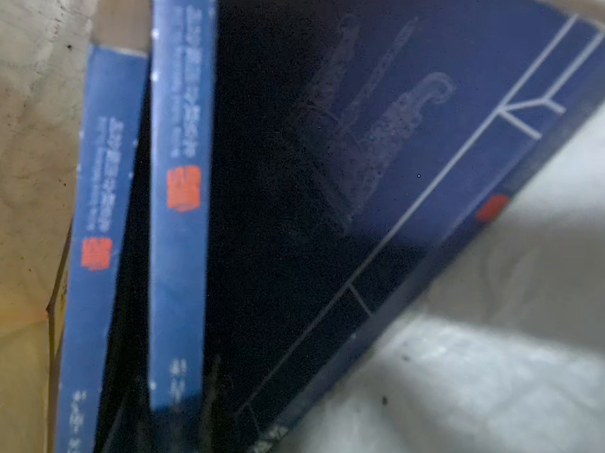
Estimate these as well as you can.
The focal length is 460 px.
Report the depth value at the point at 419,58. Depth: 3.8 in.
Can you tell how far the point at 235,389 is from the camera? 5.3 in or so.
which of the point at 140,101 and the point at 602,449 does the camera see from farther away That's the point at 602,449.
So how far away from us is the point at 436,140 in this picture? It's roughly 3.7 in from the lens.
What's the spatial distance between the point at 419,58 and the point at 602,449? They're about 2.6 in apart.
What's the depth of the point at 128,406 in this frame? Roughly 3.4 in from the viewpoint.
What's the camera's distance to the point at 459,108? About 3.5 in.
